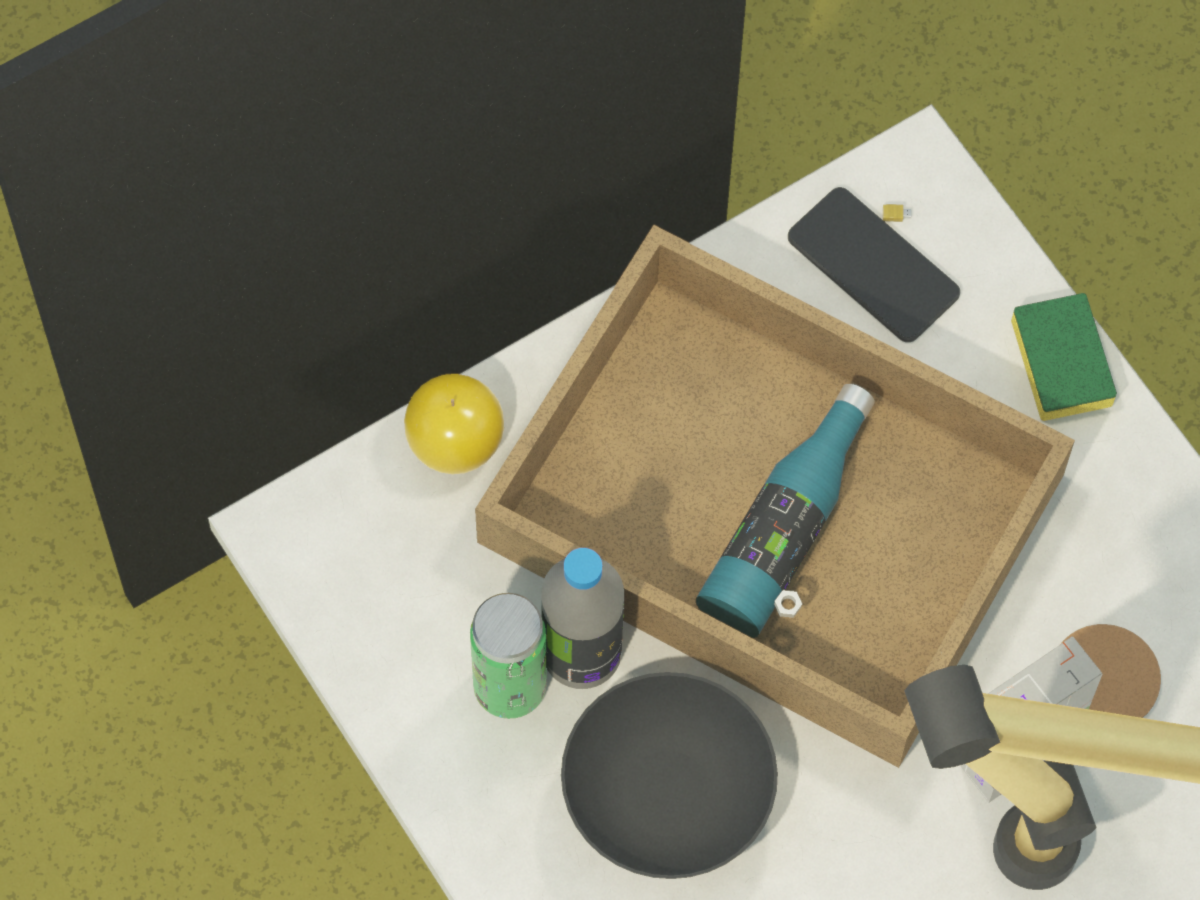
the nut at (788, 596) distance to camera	10.0 ft
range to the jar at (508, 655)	9.5 ft
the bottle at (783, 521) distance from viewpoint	10.0 ft
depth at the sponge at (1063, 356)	10.3 ft
